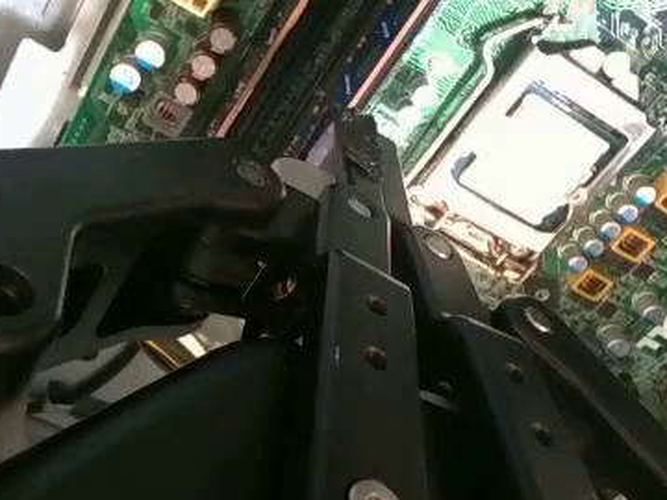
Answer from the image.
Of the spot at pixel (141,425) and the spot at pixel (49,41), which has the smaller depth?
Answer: The spot at pixel (141,425).
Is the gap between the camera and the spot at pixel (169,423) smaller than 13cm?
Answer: Yes.
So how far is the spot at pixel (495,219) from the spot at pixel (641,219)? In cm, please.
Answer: 4.5cm.
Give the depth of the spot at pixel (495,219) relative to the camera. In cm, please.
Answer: 22.2cm.
